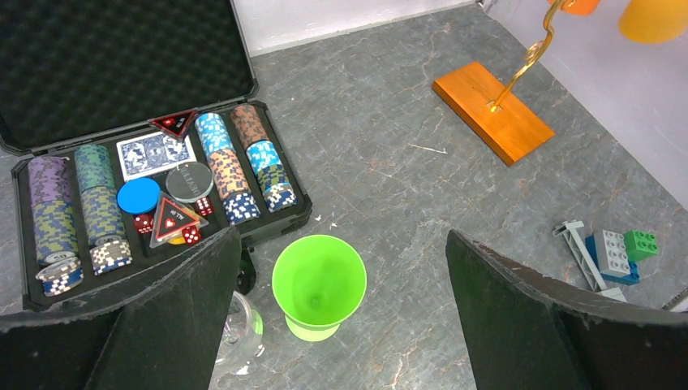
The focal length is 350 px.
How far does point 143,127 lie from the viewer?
0.491m

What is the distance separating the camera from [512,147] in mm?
606

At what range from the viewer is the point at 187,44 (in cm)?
50.3

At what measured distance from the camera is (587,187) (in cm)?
61.5

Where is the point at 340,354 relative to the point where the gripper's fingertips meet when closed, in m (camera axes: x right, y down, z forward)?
(-0.009, 0.179, 0.287)

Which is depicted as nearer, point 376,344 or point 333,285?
point 333,285

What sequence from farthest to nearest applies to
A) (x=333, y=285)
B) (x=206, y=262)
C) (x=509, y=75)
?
(x=509, y=75) → (x=333, y=285) → (x=206, y=262)

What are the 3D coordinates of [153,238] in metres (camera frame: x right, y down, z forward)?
(-0.236, 0.051, 0.421)

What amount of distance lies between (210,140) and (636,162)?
2.482ft

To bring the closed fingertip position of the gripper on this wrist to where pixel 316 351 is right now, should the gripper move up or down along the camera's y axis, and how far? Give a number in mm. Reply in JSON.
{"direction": "down", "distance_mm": 174}

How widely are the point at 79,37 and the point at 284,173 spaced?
1.033 feet

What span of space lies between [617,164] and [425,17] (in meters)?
0.494

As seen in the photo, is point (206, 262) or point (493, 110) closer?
point (206, 262)

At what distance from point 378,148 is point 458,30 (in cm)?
39.3

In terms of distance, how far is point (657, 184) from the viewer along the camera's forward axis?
640mm

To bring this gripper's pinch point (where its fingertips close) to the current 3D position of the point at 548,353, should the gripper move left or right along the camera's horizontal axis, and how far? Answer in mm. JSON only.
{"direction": "right", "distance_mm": 45}

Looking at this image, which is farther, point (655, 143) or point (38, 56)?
point (655, 143)

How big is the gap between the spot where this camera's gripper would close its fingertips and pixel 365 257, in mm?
359

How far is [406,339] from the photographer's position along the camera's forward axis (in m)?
0.456

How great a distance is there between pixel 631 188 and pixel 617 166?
0.047 metres

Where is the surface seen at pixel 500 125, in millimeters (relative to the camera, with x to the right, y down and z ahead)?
(272, -127, 628)

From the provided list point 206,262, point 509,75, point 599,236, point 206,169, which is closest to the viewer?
point 206,262

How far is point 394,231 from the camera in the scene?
0.526 meters

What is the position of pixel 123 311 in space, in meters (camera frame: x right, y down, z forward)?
(-0.046, 0.024, 0.071)

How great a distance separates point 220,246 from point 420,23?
78.2 cm

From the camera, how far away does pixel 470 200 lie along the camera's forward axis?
56.9cm

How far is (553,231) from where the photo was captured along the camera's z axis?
1.833 feet
